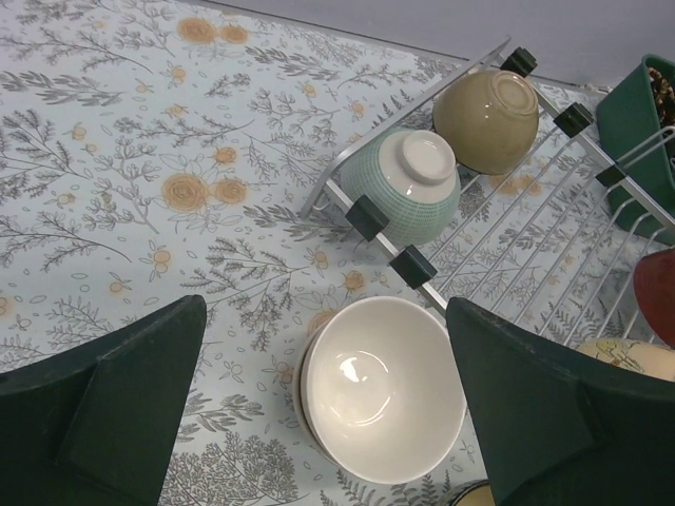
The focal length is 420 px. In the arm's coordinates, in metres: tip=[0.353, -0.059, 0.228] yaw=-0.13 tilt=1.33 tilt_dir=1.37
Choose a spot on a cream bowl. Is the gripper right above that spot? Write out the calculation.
Cream bowl: at (383, 394)
Going straight down, the gripper lands at: (250, 386)
Gap right in the image ≈ 0.100 m
Gap up in the image ≈ -0.006 m
Image right, in the arm's axes = (cos(yaw), sin(yaw)) = (cos(-0.13), sin(-0.13)) = (0.992, -0.130)
Image up, in the arm's axes = (-sin(yaw), cos(yaw)) = (0.130, 0.992)
Move = gap right × image right + gap up × image up = 0.100 × (0.992, -0.130) + (-0.006) × (0.130, 0.992) = (0.098, -0.019) m
Goal = tip + move = (0.353, -0.059) + (0.098, -0.019) = (0.451, -0.078) m
Distance to move = √(0.098² + (-0.019)²) = 0.100 m
Lined up (within 0.02 m)? 0.100 ≥ 0.02, so no
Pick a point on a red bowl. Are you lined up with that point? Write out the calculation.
Red bowl: at (655, 269)
Going straight down, the gripper lands at: (250, 386)
Gap right in the image ≈ 0.386 m
Gap up in the image ≈ 0.121 m
Image right, in the arm's axes = (cos(yaw), sin(yaw)) = (cos(-0.13), sin(-0.13)) = (0.992, -0.130)
Image up, in the arm's axes = (-sin(yaw), cos(yaw)) = (0.130, 0.992)
Move = gap right × image right + gap up × image up = 0.386 × (0.992, -0.130) + 0.121 × (0.130, 0.992) = (0.399, 0.070) m
Goal = tip + move = (0.353, -0.059) + (0.399, 0.070) = (0.752, 0.011) m
Distance to move = √(0.399² + 0.070²) = 0.405 m
Lined up (within 0.02 m)? 0.405 ≥ 0.02, so no
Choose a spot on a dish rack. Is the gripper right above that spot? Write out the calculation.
Dish rack: at (554, 271)
Going straight down, the gripper lands at: (250, 386)
Gap right in the image ≈ 0.325 m
Gap up in the image ≈ 0.137 m
Image right, in the arm's axes = (cos(yaw), sin(yaw)) = (cos(-0.13), sin(-0.13)) = (0.992, -0.130)
Image up, in the arm's axes = (-sin(yaw), cos(yaw)) = (0.130, 0.992)
Move = gap right × image right + gap up × image up = 0.325 × (0.992, -0.130) + 0.137 × (0.130, 0.992) = (0.340, 0.094) m
Goal = tip + move = (0.353, -0.059) + (0.340, 0.094) = (0.693, 0.035) m
Distance to move = √(0.340² + 0.094²) = 0.353 m
Lined up (within 0.02 m)? 0.353 ≥ 0.02, so no
